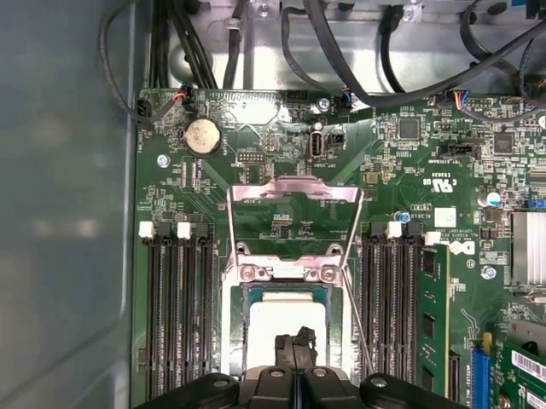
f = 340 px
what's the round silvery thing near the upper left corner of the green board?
a coin cell battery

Measure the straight-line distance from the surface at 77,151 to the green motherboard located at 401,170. [centimetres] Number only.
17

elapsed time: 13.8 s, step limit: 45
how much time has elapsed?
13.8 s have elapsed.

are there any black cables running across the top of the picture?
yes, there are

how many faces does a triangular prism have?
five faces

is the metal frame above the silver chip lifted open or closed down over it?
it's lifted open.

